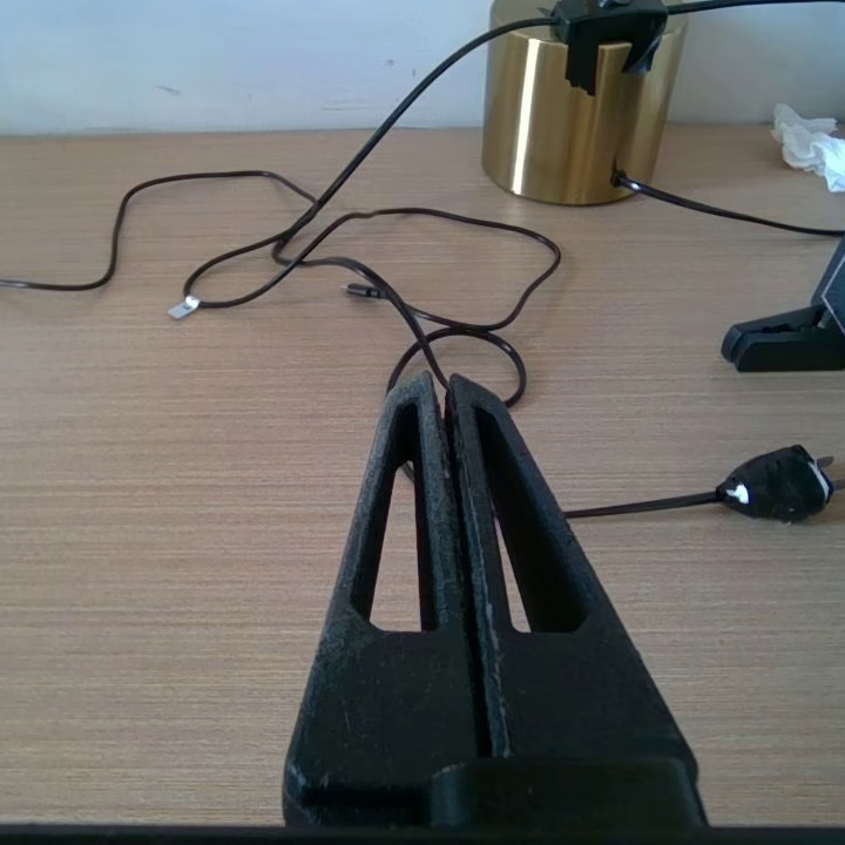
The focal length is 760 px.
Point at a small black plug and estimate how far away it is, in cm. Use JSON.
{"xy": [778, 488], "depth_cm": 33.4}
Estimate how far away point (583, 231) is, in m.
0.487
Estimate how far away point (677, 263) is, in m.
0.463
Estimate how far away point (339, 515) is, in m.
0.341
